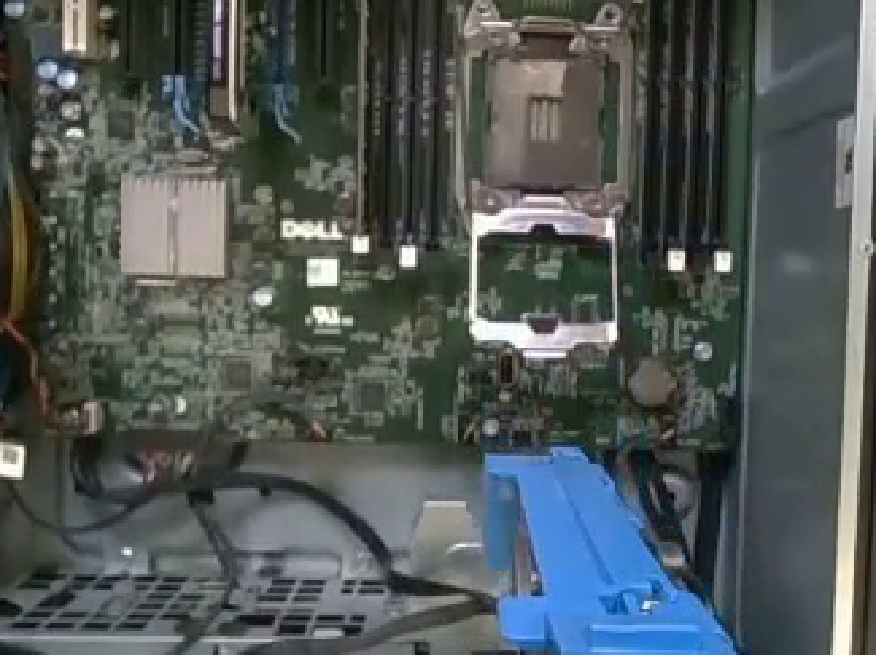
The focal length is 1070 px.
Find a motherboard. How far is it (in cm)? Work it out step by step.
Position in the image: (386, 33)
Opposite edges: (33, 64), (750, 89)
Apparent size = √((750 - 33)² + (89 - 64)²) = 717 px
Physical size ≈ 30.8 cm
Depth = focal length · physical size / apparent size = 1070 · 30.8 / 717 = 46.0 cm
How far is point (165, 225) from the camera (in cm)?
45.6
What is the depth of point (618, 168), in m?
0.471
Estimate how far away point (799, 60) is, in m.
0.420
